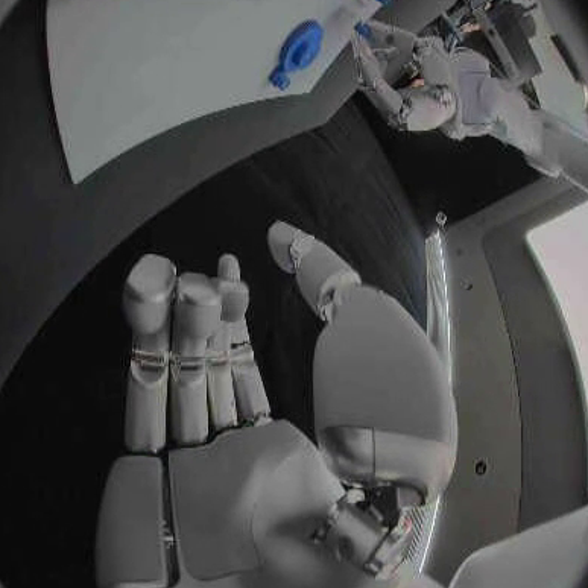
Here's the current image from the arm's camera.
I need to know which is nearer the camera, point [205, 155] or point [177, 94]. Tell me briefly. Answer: Measured from the camera, the closer of point [205, 155] and point [177, 94] is point [177, 94].
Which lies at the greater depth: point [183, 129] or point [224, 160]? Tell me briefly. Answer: Depth comparison of point [183, 129] and point [224, 160]: the farther is point [224, 160].
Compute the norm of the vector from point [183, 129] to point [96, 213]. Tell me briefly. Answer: Measured in 3D, the distance from point [183, 129] to point [96, 213] is 4.5 inches.
